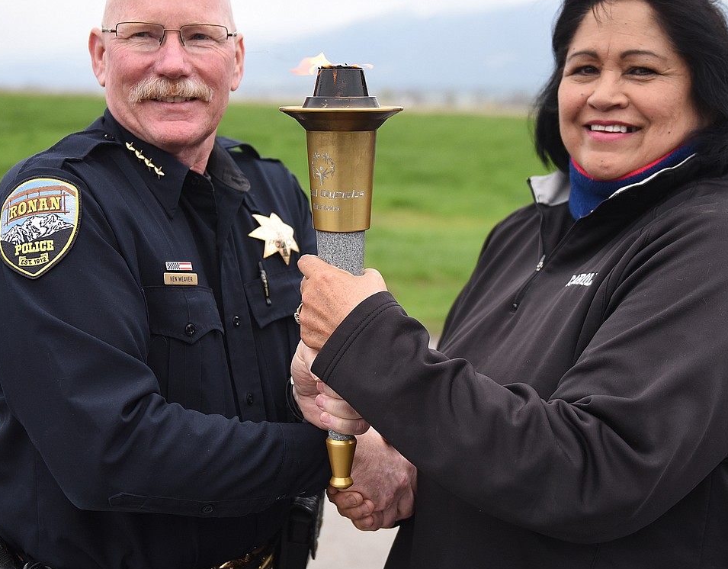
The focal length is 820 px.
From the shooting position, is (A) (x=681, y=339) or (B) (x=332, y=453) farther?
(B) (x=332, y=453)

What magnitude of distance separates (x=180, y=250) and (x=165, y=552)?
0.89 m

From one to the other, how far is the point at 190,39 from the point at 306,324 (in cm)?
111

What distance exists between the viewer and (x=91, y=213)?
89.8 inches

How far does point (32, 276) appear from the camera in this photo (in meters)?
2.13

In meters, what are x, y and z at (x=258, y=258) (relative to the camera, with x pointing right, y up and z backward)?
(-0.36, 0.09, -2.86)

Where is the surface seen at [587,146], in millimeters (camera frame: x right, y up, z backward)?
(690, 427, -2515)

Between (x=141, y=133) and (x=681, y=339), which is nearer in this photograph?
(x=681, y=339)

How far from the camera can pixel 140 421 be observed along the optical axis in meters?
2.16

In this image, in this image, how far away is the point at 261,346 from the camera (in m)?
2.72

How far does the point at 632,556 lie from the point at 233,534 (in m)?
1.21

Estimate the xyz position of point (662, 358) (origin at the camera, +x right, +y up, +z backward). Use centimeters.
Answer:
(68, -17, -186)

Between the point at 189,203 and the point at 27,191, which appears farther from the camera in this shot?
the point at 189,203

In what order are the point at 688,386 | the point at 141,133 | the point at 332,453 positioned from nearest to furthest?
the point at 688,386 < the point at 332,453 < the point at 141,133

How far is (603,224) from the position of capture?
2.40m

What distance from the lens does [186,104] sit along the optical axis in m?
2.60

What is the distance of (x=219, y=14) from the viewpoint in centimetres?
264

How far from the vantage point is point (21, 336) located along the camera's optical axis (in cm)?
211

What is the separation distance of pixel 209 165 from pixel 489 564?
1.60 meters

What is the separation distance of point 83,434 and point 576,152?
1664 mm

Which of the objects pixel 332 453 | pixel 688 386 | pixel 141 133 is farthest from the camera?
pixel 141 133

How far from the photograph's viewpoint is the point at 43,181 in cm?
227

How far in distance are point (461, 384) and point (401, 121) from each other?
25.5 metres
